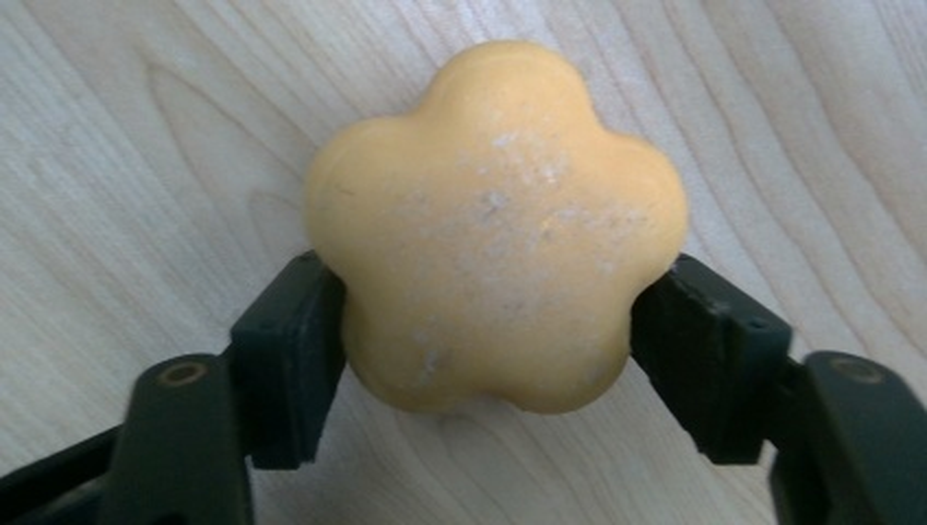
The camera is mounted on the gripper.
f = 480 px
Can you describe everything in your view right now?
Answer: A yellow-orange, flower-shaped object with pale scuffs on its face is between my two black gripper fingers. Behind it is a pale surface with a wood-grain pattern. Nothing else is in view.
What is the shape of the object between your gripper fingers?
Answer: A rounded five-lobed flower or star
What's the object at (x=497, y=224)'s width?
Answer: 2.3 inches.
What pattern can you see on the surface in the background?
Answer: Light wood grain
